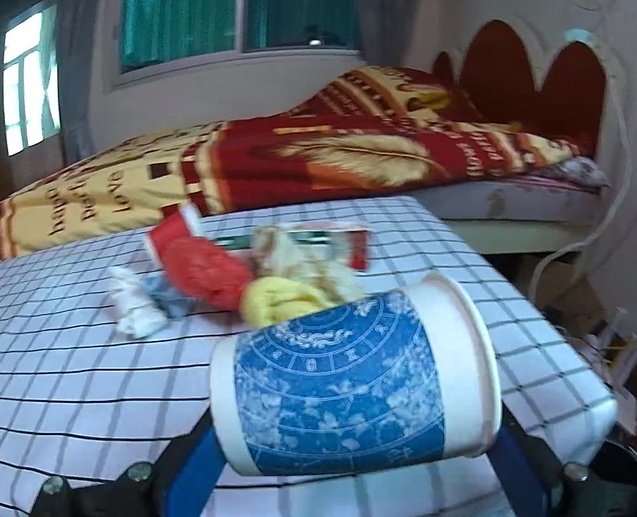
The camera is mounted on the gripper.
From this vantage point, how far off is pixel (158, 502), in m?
about 0.060 m
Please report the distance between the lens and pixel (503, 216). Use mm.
about 760 mm
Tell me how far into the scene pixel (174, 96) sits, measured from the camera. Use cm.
about 181.2 cm
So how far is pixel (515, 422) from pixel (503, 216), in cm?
about 80.5 cm
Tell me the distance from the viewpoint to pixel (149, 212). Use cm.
about 61.5 cm
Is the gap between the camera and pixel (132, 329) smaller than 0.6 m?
yes
